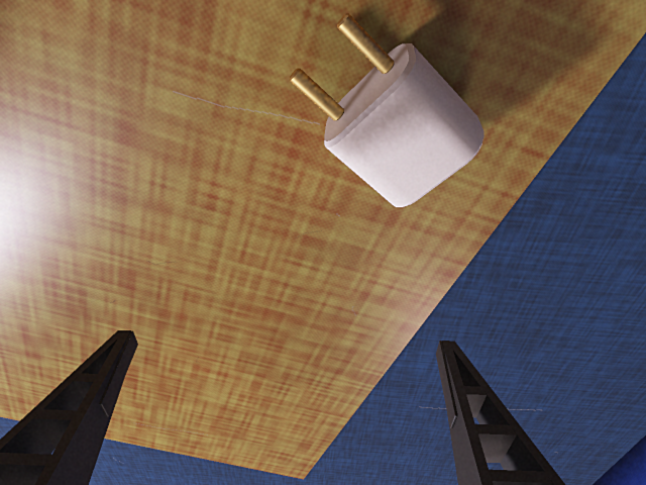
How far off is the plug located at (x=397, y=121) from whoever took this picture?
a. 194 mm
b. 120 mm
b
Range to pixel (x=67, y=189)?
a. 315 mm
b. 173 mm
b
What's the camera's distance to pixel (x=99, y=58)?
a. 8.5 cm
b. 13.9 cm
b
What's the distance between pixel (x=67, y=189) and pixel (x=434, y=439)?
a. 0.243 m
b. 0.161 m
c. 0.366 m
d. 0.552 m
a
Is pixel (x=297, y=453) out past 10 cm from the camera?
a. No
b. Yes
b
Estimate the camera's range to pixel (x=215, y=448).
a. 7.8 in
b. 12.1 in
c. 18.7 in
b
